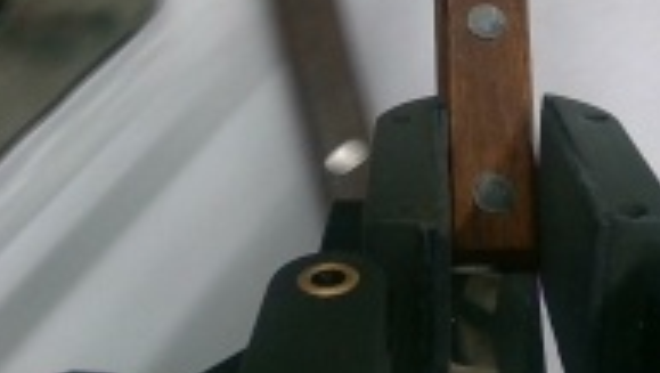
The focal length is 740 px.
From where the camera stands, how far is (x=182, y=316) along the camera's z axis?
0.485 ft

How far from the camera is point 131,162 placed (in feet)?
0.533

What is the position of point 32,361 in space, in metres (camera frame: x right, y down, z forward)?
(-0.053, 0.031, 0.146)

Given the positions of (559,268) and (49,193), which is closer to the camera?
(559,268)

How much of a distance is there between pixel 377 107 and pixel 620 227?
0.099 m

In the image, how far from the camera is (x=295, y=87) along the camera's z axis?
15.8 cm

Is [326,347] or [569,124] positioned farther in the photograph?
[569,124]

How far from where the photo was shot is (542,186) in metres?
0.093

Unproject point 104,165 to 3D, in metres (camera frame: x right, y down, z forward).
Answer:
(-0.046, -0.005, 0.162)

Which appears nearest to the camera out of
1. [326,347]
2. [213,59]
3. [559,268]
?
[326,347]

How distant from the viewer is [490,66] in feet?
0.327

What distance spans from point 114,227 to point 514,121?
0.091 metres

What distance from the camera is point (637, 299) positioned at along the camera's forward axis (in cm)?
7.3

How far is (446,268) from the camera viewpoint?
77mm

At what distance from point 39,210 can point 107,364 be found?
0.035 meters

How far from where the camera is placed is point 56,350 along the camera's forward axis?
0.480ft

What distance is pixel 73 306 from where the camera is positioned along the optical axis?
0.491 feet

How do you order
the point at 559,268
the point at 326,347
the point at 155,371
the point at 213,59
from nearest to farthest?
the point at 326,347 → the point at 559,268 → the point at 155,371 → the point at 213,59

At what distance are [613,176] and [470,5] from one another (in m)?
0.037

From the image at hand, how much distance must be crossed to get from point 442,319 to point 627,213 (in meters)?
0.022

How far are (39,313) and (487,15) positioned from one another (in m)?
0.101

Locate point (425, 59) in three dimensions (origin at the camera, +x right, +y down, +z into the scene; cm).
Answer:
(2.3, -3.0, 17.1)
